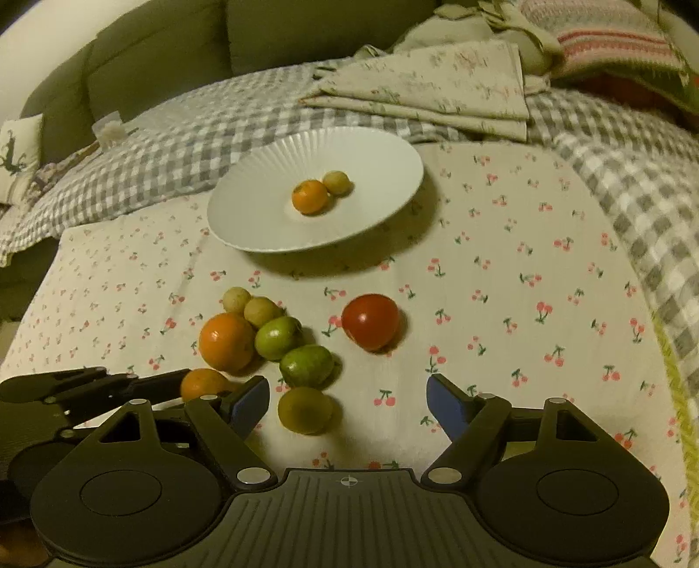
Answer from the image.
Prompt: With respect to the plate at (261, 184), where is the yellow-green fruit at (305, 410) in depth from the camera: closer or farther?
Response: closer

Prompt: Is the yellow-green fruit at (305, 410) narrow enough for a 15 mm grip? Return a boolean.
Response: false

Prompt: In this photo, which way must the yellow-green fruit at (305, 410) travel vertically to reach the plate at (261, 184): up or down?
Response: up

